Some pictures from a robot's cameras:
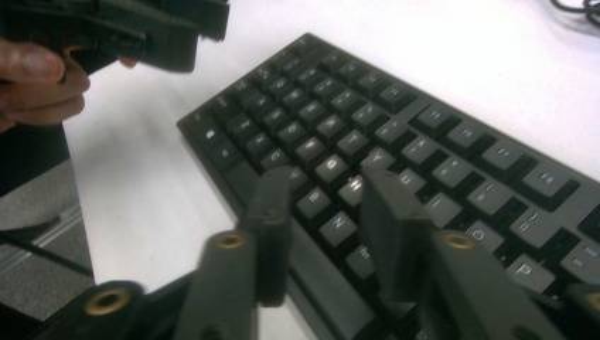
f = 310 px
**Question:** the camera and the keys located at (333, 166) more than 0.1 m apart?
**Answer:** yes

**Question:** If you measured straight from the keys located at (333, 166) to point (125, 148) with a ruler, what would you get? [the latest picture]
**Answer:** roughly 0.182 m

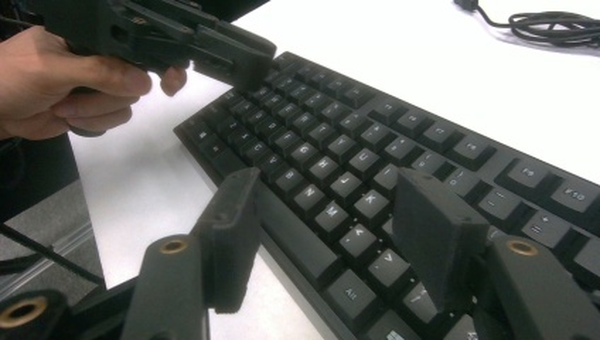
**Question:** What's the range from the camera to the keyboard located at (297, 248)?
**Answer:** 0.154 m, roughly.

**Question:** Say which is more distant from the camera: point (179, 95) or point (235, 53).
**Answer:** Looks like point (179, 95).

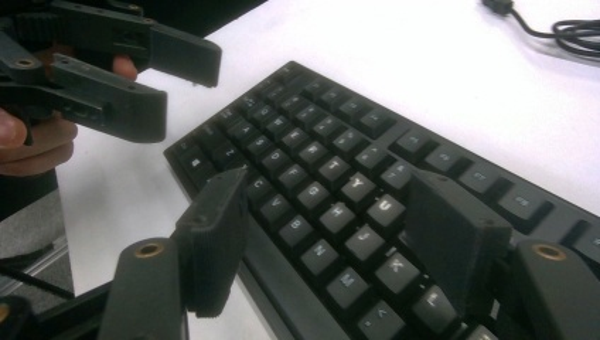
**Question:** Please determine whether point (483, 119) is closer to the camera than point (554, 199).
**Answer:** no

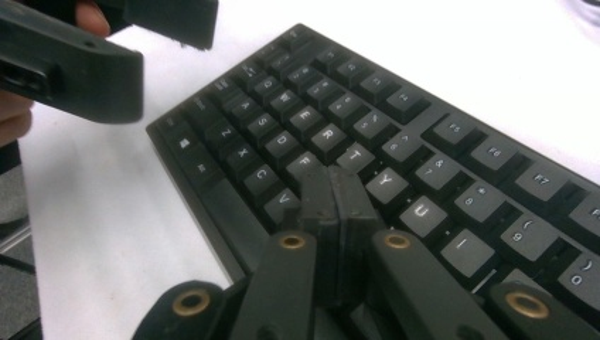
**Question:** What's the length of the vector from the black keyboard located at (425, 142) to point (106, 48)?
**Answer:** Somewhere around 0.122 m.

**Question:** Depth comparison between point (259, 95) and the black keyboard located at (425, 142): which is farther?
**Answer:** Point (259, 95) is the farther one.

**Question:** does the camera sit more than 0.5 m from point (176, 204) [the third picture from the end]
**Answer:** no

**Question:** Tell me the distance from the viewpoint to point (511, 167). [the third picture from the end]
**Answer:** The camera is 0.150 m from point (511, 167).

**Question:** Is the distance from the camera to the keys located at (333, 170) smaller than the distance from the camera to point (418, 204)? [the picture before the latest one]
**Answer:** no

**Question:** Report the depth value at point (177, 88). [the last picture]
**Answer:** It's about 0.234 m away.

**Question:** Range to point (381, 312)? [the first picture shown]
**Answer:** 0.119 m or so.

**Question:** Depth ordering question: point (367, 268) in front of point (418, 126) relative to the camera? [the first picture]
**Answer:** yes

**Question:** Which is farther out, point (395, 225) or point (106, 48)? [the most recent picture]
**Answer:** Point (395, 225) is further.

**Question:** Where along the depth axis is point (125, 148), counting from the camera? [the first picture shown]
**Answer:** The depth is 0.248 m.

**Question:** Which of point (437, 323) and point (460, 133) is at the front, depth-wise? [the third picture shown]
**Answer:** Looks like point (437, 323).

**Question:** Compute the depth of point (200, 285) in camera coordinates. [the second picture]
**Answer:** Close to 0.056 m.

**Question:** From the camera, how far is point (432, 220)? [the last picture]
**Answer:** Looks like 0.116 m.

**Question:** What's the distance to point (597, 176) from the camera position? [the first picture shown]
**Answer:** Approximately 0.146 m.

